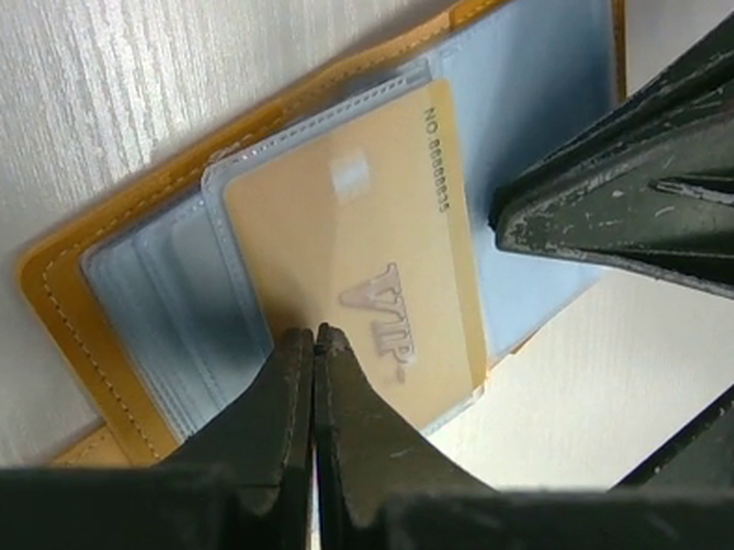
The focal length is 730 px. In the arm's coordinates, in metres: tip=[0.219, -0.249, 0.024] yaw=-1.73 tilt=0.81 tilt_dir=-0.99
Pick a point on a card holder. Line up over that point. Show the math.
Card holder: at (120, 284)
Going straight down, the gripper lands at: (270, 319)
Error right in the image ≈ -0.036 m
Error up in the image ≈ 0.020 m
Image right, in the arm's axes = (cos(yaw), sin(yaw)) = (cos(-1.73), sin(-1.73)) = (-0.159, -0.987)
Image up, in the arm's axes = (-sin(yaw), cos(yaw)) = (0.987, -0.159)
Move = error right × image right + error up × image up = -0.036 × (-0.159, -0.987) + 0.020 × (0.987, -0.159) = (0.025, 0.032) m
Target = tip + move = (0.219, -0.249) + (0.025, 0.032) = (0.244, -0.217) m
Length of the move = √(0.025² + 0.032²) = 0.041 m
Lined up before moving (within 0.02 m)? 0.041 ≥ 0.02, so no
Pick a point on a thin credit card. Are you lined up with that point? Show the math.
Thin credit card: at (351, 224)
Going straight down, the gripper lands at: (270, 319)
Error right in the image ≈ 0.013 m
Error up in the image ≈ 0.022 m
Image right, in the arm's axes = (cos(yaw), sin(yaw)) = (cos(-1.73), sin(-1.73)) = (-0.159, -0.987)
Image up, in the arm's axes = (-sin(yaw), cos(yaw)) = (0.987, -0.159)
Move = error right × image right + error up × image up = 0.013 × (-0.159, -0.987) + 0.022 × (0.987, -0.159) = (0.020, -0.016) m
Target = tip + move = (0.219, -0.249) + (0.020, -0.016) = (0.239, -0.265) m
Length of the move = √(0.020² + (-0.016)²) = 0.026 m
Lined up (within 0.02 m)? 0.026 ≥ 0.02, so no
